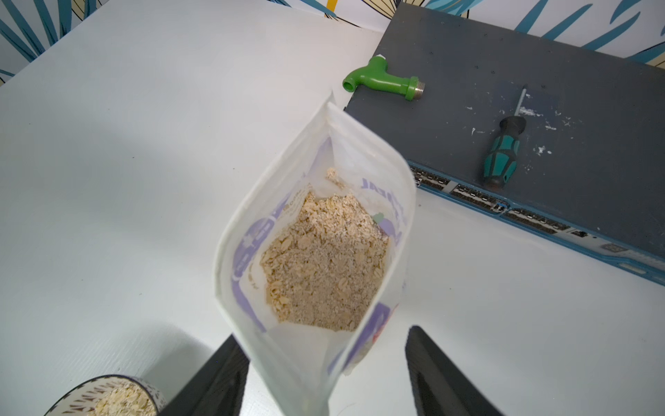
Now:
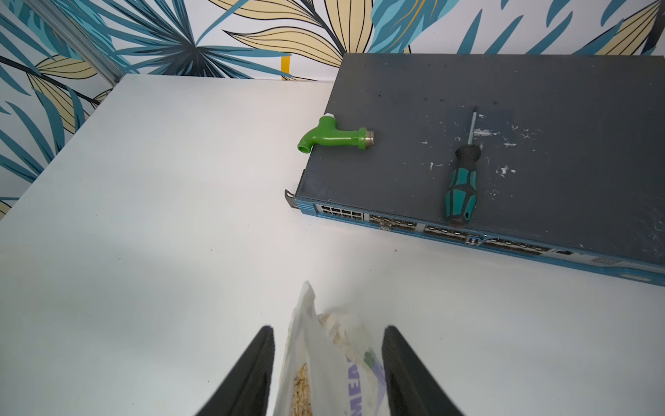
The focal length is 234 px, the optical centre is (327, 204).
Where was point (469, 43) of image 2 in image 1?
[529, 23]
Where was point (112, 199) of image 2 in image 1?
[128, 96]
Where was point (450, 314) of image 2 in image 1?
[462, 270]
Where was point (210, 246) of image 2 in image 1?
[233, 164]
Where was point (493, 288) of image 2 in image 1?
[505, 256]
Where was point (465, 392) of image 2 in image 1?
[465, 336]
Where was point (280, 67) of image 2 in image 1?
[326, 2]
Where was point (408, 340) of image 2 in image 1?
[420, 286]
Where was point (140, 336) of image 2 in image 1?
[151, 234]
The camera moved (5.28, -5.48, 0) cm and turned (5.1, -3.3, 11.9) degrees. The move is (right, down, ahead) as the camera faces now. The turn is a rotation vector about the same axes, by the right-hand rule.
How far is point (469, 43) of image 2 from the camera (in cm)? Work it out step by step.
In image 1: (529, 23)
Lens distortion: small, but non-square pixels can throw off triangulation
Depth by eye: about 37.6 cm
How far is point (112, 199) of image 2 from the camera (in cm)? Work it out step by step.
In image 1: (128, 96)
Lens distortion: small, but non-square pixels can throw off triangulation
Depth by eye: about 42.4 cm
